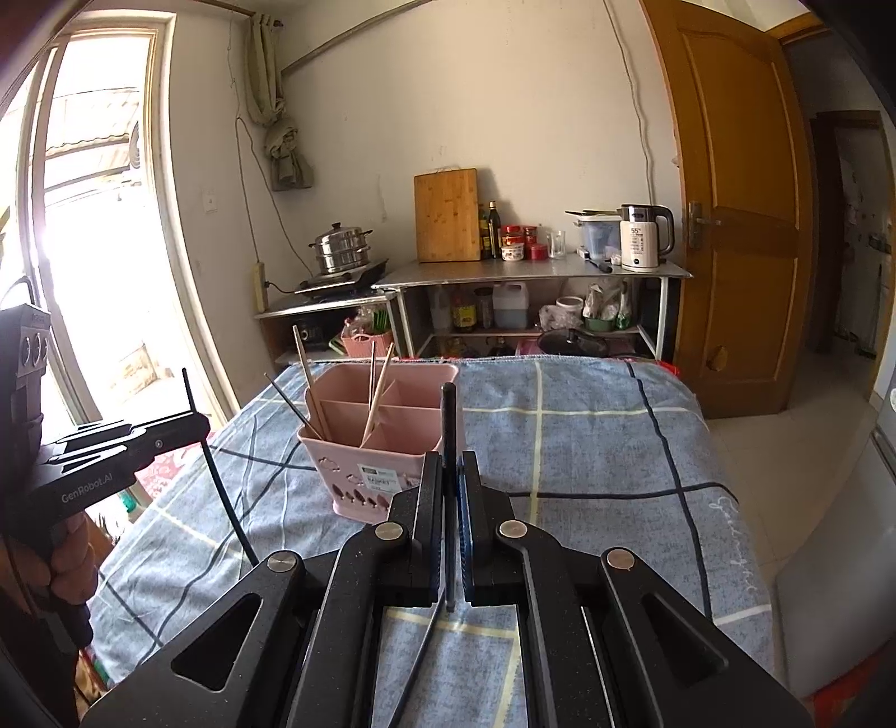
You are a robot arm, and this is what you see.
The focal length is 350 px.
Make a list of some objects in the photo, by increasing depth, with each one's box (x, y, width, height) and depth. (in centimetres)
pink plastic basket: [298, 362, 161, 161]; 30.5 cm
electric kettle: [618, 204, 56, 68]; 99.1 cm
clear plastic container: [575, 214, 47, 47]; 119.8 cm
black frying pan: [538, 329, 71, 29]; 131.5 cm
red lid jar: [526, 243, 22, 17]; 139.3 cm
pink plastic basket: [341, 332, 53, 26]; 140.8 cm
dark glass bottle: [487, 200, 14, 60]; 143.8 cm
wooden cutting board: [414, 169, 66, 93]; 145.2 cm
clear plastic container: [492, 282, 37, 48]; 150.3 cm
clear plastic container: [474, 287, 20, 42]; 154.9 cm
clear plastic container: [429, 284, 23, 49]; 156.7 cm

